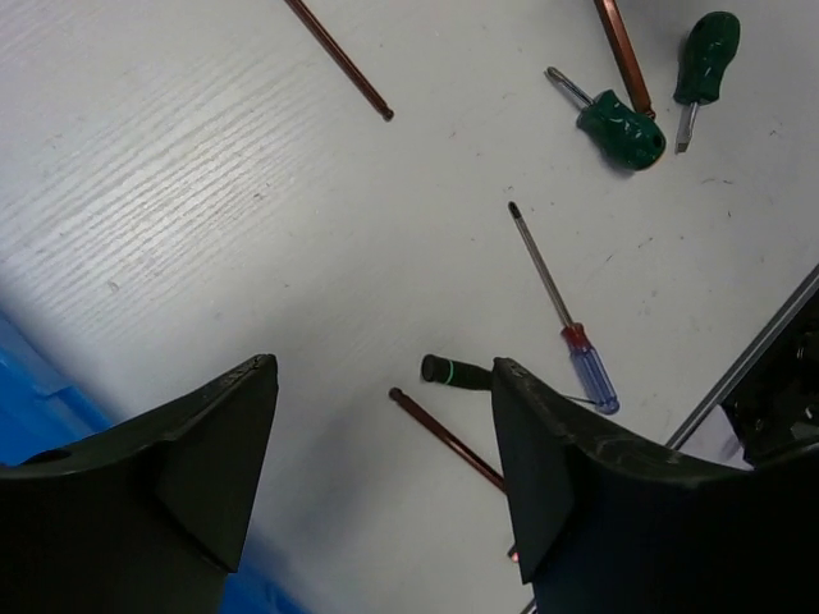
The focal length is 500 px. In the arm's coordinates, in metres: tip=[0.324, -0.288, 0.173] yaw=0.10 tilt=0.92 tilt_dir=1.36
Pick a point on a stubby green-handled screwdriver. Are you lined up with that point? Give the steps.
Stubby green-handled screwdriver: pixel (712, 45)
Where the gripper would land if lowered straight down: (294, 333)
Gap right in the picture ~ 0.292 m
Gap up in the picture ~ 0.202 m
Picture right, in the arm's axes = (cos(yaw), sin(yaw)) = (cos(0.10), sin(0.10)) = (0.995, 0.100)
Picture up, in the arm's axes = (-sin(yaw), cos(yaw)) = (-0.100, 0.995)
Move = gap right * picture right + gap up * picture up = 0.292 * (0.995, 0.100) + 0.202 * (-0.100, 0.995) = (0.270, 0.230) m
Target = tip + move = (0.324, -0.288) + (0.270, 0.230) = (0.594, -0.058) m
Distance to move = sqrt(0.270**2 + 0.230**2) = 0.355 m
Lined up (within 0.02 m)? 0.355 >= 0.02, so no
